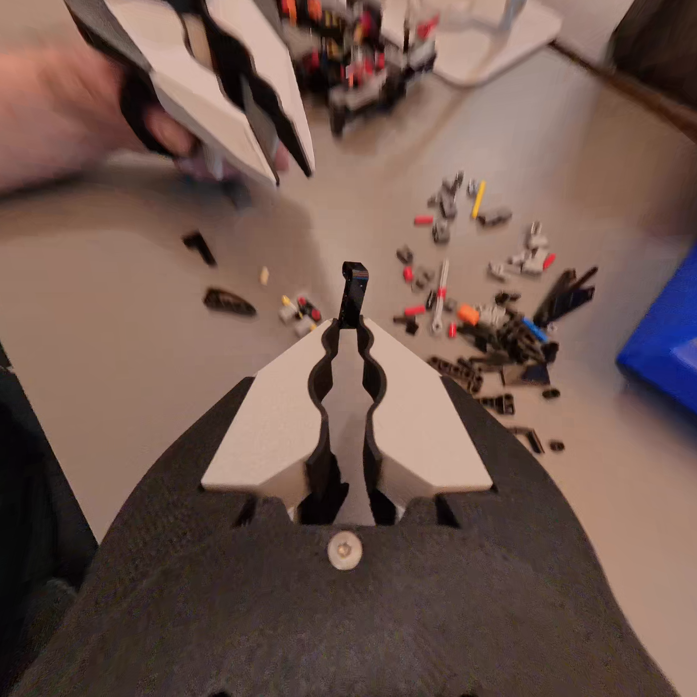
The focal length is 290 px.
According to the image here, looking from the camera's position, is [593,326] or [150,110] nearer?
[150,110]

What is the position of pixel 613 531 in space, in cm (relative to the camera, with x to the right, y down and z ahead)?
(16.2, 11.2, 17.9)

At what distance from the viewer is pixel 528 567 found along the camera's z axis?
0.157 ft

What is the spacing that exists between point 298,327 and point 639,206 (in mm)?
312

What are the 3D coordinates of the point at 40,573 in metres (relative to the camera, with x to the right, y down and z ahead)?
(-0.249, 0.181, 0.236)

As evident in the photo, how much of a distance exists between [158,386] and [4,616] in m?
0.201

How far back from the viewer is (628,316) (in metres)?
0.223

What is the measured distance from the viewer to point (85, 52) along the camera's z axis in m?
0.160

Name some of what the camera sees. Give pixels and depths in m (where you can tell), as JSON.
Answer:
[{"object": "partly built model", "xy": [362, 56]}, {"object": "black bent lego beam", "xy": [354, 294], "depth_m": 0.133}]

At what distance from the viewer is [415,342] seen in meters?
0.217

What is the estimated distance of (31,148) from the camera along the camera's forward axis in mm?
218

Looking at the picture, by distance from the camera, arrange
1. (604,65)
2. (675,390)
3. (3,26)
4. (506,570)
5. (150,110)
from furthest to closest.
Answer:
1. (3,26)
2. (604,65)
3. (675,390)
4. (150,110)
5. (506,570)

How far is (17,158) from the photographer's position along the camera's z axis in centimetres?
22.1

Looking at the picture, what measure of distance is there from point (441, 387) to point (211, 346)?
7.13 inches

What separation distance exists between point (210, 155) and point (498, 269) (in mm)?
212

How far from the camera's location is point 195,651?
0.039 metres

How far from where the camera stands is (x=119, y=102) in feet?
0.512

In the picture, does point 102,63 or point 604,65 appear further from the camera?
point 604,65
